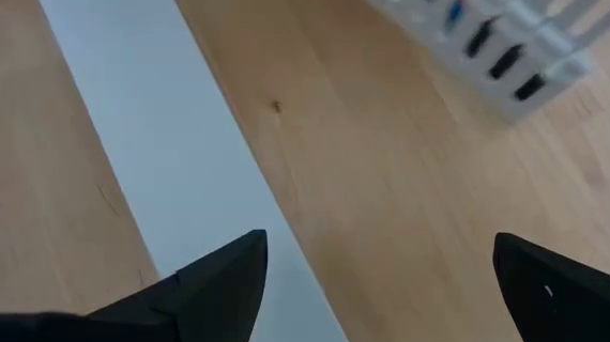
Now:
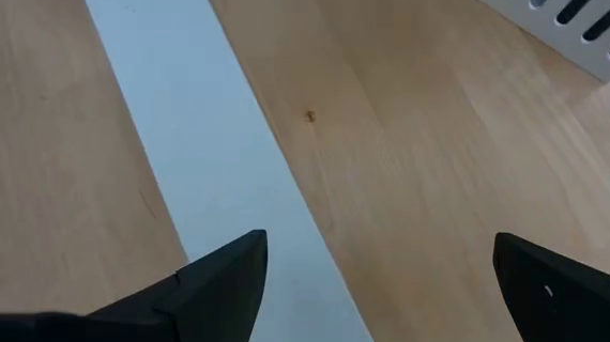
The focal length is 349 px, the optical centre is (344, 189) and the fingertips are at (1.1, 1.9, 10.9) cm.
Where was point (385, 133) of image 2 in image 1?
[354, 127]
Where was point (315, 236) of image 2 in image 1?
[282, 228]
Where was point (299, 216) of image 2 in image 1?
[265, 208]
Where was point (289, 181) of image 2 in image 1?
[255, 172]
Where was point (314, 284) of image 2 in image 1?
[283, 278]
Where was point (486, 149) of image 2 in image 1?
[456, 143]
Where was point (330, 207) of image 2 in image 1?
[298, 199]
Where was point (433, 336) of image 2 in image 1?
[408, 331]
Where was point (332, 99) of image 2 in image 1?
[298, 90]
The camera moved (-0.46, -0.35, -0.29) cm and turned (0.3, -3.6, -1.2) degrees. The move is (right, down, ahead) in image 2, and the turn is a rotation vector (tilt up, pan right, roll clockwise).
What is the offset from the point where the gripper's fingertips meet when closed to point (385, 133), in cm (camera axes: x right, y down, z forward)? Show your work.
Same point in image 1: (354, 127)
Lens distortion: small
Without the rotation = (354, 127) rotated by (-0.3, 3.6, 1.2) degrees = (377, 129)
Disparity in x = 377 - 385 = -8 px, too small to triangulate
Depth: about 17.7 cm
Right of the camera = (x - centre x) * depth / focal length = (385 - 344) * 17.7 / 349 = 2.1 cm
Down from the camera = (y - centre y) * depth / focal length = (133 - 189) * 17.7 / 349 = -2.8 cm
Offset = (right, down, depth) - fingertips = (2.1, -2.8, 17.7) - (1.1, 1.9, 10.9) = (1.0, -4.7, 6.8) cm
Between the fingers? no
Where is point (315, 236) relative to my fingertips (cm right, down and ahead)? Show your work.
Same point in image 1: (282, 228)
Lens distortion: small
Without the rotation = (282, 228) rotated by (-0.3, 3.6, 1.2) degrees = (304, 228)
Disparity in x = 304 - 315 = -11 px
Pixels from centre = 304 - 344 = -40 px
Depth = (focal length * move right - pixels from centre * move ahead) / disparity = (349 * (-0.46) - (-40) * (-0.29)) / (-11) = (-160.54 - 11.6) / (-11) = -172.14 / (-11) = 15.6 cm
Right of the camera = (x - centre x) * depth / focal length = (315 - 344) * 15.6 / 349 = -1.3 cm
Down from the camera = (y - centre y) * depth / focal length = (236 - 189) * 15.6 / 349 = 2.1 cm
Offset = (right, down, depth) - fingertips = (-1.3, 2.1, 15.6) - (1.1, 1.9, 10.9) = (-2.4, 0.2, 4.7) cm
Between the fingers? no
